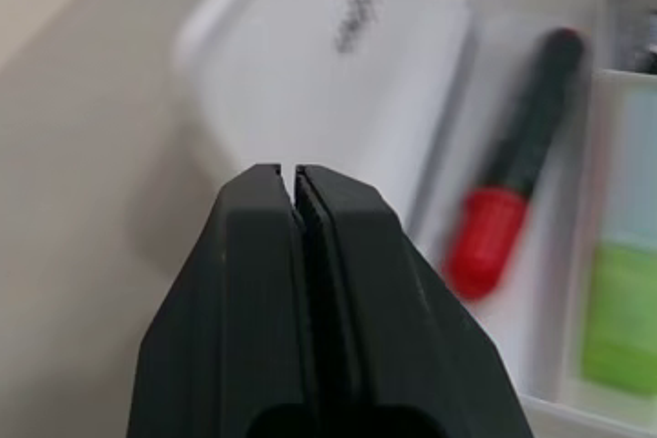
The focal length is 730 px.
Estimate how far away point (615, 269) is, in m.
0.184
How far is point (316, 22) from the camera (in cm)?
18.7
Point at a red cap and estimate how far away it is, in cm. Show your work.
Pixel: (493, 212)
Edges: (456, 234), (509, 252)
Span in the image = √((509 - 456)² + (252 - 234)²) = 56 px
Actual span ≈ 1.5 cm
Depth = focal length · actual span / span in the image = 730 · 1.5 / 56 = 19.6 cm
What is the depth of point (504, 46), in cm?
27.6
